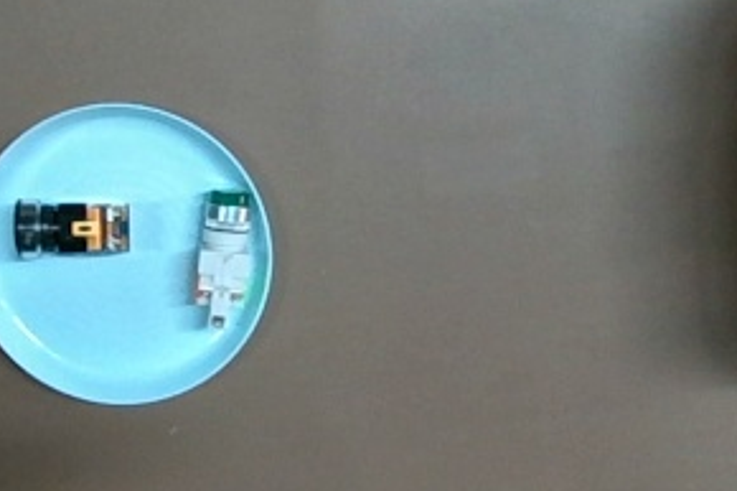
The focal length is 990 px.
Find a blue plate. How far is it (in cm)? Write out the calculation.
Location: (108, 329)
Opposite edges: (118, 105), (118, 403)
Size in pixels = 403 - 105 = 298 px
Real size ≈ 18.4 cm
Depth = focal length · real size / size in pixels = 990 · 18.4 / 298 = 61.1 cm
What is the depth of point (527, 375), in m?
0.63
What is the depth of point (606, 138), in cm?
59.6
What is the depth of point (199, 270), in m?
0.58
